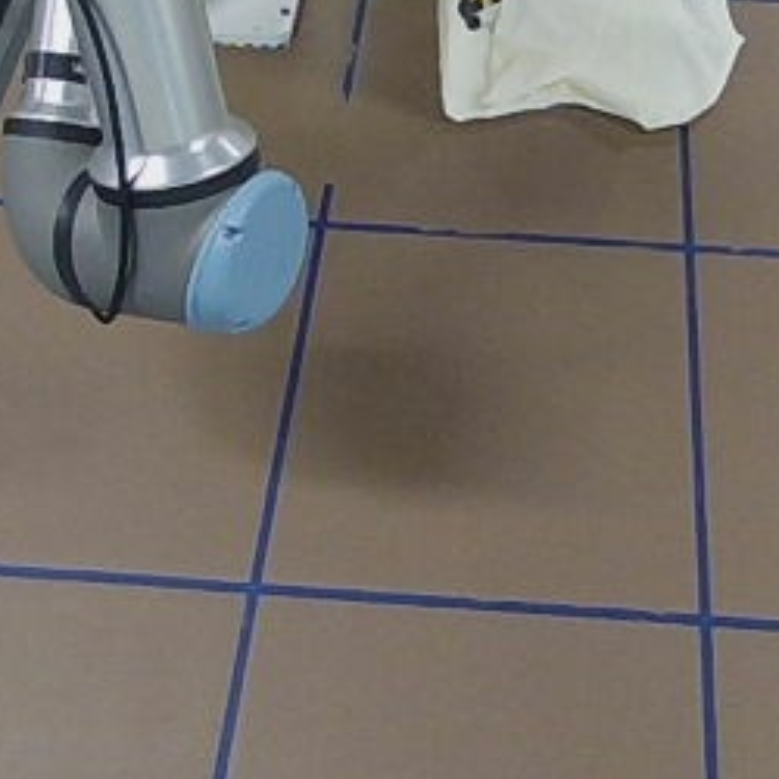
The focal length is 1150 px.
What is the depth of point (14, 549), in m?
1.044
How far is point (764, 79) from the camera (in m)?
1.389
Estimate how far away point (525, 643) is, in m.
0.998
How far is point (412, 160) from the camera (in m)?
1.308
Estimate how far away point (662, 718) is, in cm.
96.0
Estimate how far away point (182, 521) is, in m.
1.059
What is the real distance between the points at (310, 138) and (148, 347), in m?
0.314
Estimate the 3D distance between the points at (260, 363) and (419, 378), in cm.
16.1
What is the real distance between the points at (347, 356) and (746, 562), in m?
0.430
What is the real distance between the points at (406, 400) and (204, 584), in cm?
25.4
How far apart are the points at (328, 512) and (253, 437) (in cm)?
10.9
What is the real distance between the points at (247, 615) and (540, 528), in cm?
27.2
